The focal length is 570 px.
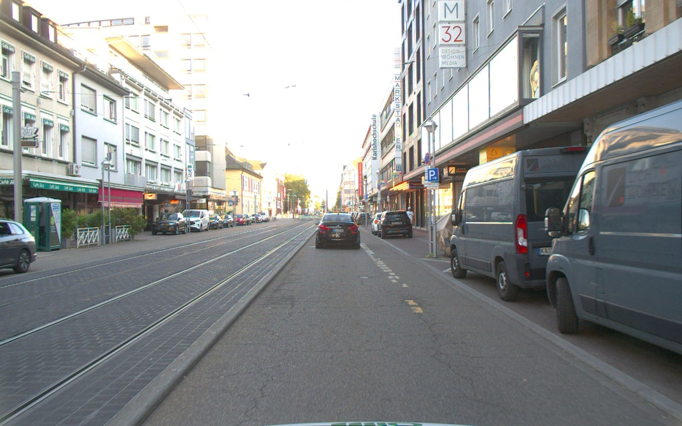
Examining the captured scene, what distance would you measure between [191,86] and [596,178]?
74389 millimetres

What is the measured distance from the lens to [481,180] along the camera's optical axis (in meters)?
11.3

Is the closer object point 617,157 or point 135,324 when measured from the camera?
point 617,157

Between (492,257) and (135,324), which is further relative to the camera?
(492,257)

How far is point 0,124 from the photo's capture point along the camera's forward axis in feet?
91.9

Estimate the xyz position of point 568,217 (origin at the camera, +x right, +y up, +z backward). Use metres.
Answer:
(2.75, -0.09, -7.12)

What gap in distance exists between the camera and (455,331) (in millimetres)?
7452

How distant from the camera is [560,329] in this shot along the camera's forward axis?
7378mm

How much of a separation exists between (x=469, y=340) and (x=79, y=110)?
35.9 metres

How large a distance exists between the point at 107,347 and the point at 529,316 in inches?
225

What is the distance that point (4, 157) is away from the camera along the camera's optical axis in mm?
28354

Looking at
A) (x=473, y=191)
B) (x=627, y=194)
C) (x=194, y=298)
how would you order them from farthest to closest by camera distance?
(x=473, y=191), (x=194, y=298), (x=627, y=194)

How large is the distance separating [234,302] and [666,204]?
6.41 metres

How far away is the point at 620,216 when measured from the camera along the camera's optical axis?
228 inches

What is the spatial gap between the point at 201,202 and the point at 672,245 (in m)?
63.0

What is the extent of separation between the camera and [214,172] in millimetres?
77600

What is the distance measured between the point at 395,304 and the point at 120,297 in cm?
488

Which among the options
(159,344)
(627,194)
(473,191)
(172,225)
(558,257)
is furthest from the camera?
(172,225)

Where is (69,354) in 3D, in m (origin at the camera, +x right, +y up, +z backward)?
(-2.88, -1.44, -5.97)

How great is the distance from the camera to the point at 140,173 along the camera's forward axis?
49340 millimetres

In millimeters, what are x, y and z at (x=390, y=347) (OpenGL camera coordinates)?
(508, -1502, -6555)

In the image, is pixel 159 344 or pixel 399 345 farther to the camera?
pixel 399 345

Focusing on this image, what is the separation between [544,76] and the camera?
1815 centimetres
